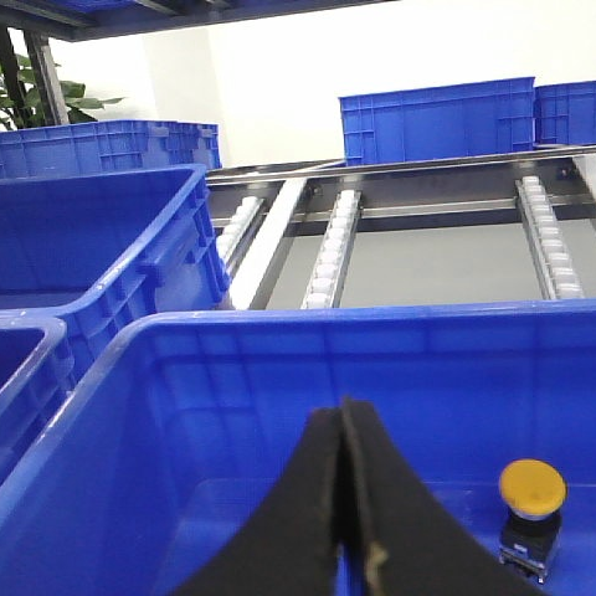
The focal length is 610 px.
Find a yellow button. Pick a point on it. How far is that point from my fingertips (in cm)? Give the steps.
Where the fingertips would meet: pixel (345, 451), depth ≈ 11.7 cm
Yellow button: pixel (530, 484), depth ≈ 37.8 cm
Ahead = object depth − fingertip depth = 37.8 − 11.7 = 26.1 cm
Right of the fingertips ≈ 12.0 cm
Down from the fingertips ≈ 9.1 cm
Straight-line distance = √(ahead² + right² + down²) = √(26.1² + 12.0² + 9.1²) = 30.1 cm
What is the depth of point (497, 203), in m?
1.047
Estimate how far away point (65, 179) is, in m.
0.768
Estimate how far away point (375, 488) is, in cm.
8.3
